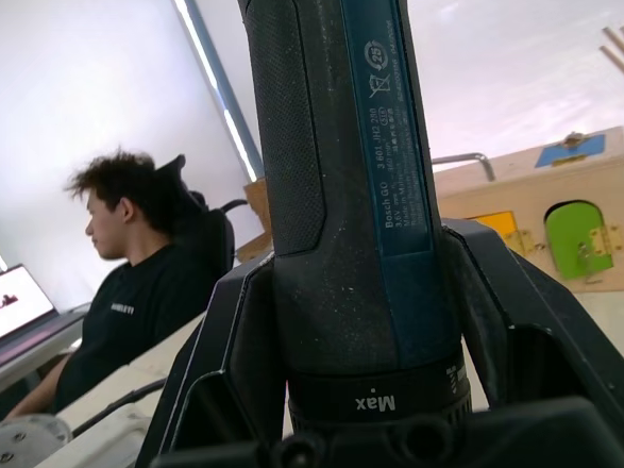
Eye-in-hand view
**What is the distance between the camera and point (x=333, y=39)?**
0.077 metres

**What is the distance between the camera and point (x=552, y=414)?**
0.050 metres

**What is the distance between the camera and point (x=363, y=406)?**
0.076 metres

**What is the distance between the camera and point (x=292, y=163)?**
0.079 metres

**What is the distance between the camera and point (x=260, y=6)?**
0.083 metres

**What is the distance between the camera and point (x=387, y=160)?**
0.077 metres

